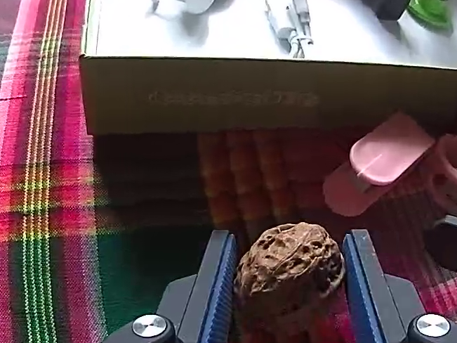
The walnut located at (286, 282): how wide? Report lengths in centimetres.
2.5 centimetres

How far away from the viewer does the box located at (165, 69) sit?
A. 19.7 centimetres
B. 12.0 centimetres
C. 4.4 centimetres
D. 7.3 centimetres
B

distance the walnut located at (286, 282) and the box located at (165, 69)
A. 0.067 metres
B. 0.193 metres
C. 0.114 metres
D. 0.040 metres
A

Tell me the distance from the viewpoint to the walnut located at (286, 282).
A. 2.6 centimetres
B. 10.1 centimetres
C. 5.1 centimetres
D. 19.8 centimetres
B

